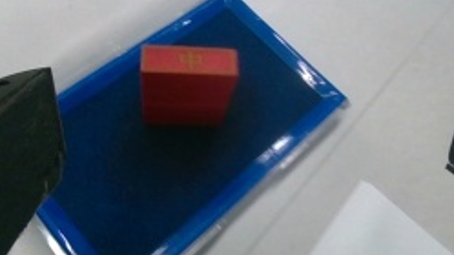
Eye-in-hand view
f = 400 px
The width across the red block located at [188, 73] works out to 3.3 centimetres.
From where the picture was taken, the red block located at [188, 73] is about 13.5 centimetres away.
